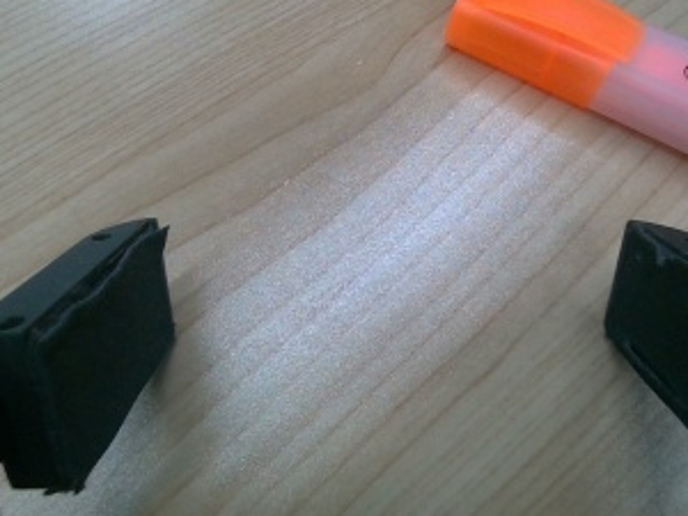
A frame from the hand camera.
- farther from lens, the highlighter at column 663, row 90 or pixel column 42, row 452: the highlighter at column 663, row 90
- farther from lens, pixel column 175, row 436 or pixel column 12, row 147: pixel column 12, row 147
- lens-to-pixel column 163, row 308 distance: 3.5 inches
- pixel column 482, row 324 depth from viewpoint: 3.9 inches
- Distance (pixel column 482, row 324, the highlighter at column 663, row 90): 2.6 inches
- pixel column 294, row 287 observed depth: 4.0 inches
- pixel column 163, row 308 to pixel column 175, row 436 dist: 0.9 inches
